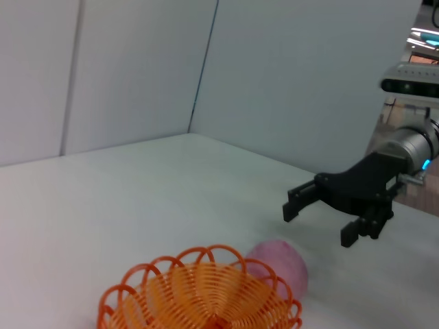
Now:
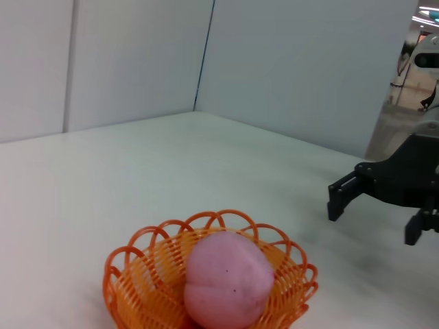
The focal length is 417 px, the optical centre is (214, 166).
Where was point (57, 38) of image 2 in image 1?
[57, 66]
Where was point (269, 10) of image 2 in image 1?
[264, 38]
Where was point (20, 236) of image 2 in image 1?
[16, 265]
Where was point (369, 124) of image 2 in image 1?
[359, 151]
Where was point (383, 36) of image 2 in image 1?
[374, 68]
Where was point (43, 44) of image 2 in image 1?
[44, 72]
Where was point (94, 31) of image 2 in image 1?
[93, 58]
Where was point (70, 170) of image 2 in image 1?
[66, 195]
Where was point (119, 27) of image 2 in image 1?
[118, 55]
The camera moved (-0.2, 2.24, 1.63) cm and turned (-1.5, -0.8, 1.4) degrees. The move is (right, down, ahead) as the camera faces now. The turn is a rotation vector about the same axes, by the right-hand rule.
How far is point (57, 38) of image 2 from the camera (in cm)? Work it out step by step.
Same point in image 1: (57, 66)
Lens distortion: small
Without the rotation = (57, 66) rotated by (1.5, 0.8, -1.4) degrees = (60, 59)
Parallax in y = 59 - 38 = 21 px
Pixels from centre = 59 - 166 = -107 px
Depth = (focal length * move down - pixels from centre * move ahead) / parallax = (417 * 2.24 - (-107) * 1.63) / 21 = (934.08 - (-174.41)) / 21 = 1108.49 / 21 = 52.8 cm
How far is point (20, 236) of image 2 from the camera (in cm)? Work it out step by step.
Same point in image 1: (16, 265)
Lens distortion: small
Without the rotation = (16, 265) rotated by (1.5, 0.8, -1.4) degrees = (27, 258)
Parallax in y = 258 - 236 = 22 px
Pixels from centre = 258 - 166 = 92 px
Depth = (focal length * move down - pixels from centre * move ahead) / parallax = (417 * 2.24 - 92 * 1.63) / 22 = (934.08 - 149.96) / 22 = 784.12 / 22 = 35.6 cm
